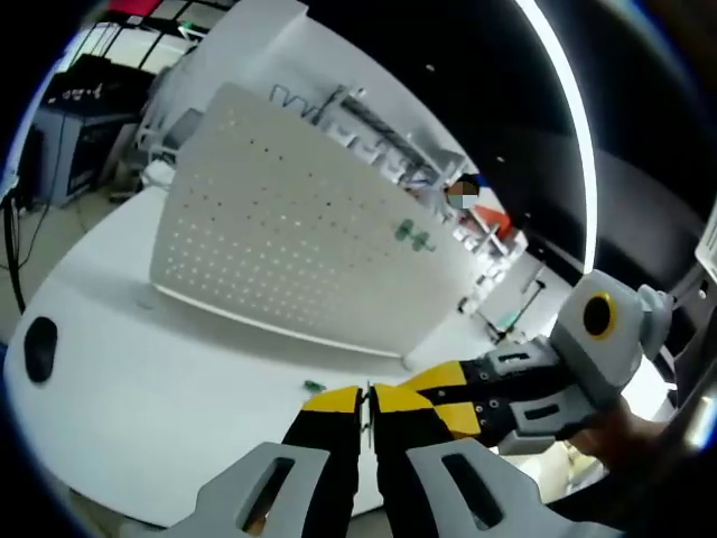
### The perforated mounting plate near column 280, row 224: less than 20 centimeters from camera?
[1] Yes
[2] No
[2]

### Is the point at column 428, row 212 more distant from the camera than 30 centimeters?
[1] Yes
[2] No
[1]

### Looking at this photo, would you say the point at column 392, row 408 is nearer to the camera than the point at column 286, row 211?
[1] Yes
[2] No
[1]

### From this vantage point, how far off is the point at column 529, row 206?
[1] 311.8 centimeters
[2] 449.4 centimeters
[1]

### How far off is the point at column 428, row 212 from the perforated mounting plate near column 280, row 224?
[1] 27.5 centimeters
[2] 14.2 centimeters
[1]

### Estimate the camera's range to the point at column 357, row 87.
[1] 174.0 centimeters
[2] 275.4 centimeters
[1]

